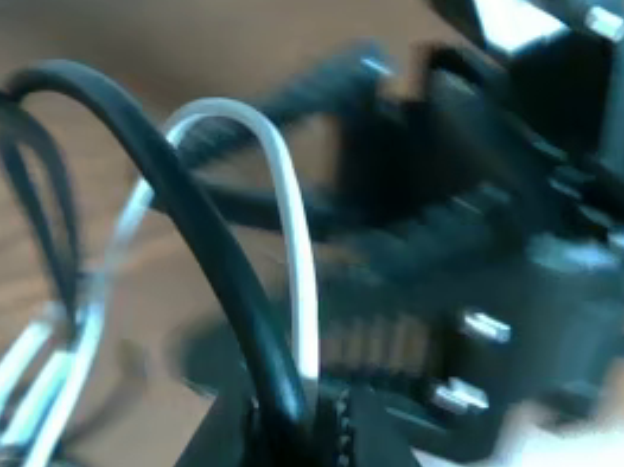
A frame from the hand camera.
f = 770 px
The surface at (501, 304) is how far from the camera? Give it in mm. 161
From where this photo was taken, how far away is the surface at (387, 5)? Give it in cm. 82.1
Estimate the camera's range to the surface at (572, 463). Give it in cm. 77.9
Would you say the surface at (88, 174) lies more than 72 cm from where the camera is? no
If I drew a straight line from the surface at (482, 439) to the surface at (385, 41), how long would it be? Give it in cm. 66.5
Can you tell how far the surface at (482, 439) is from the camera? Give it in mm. 180
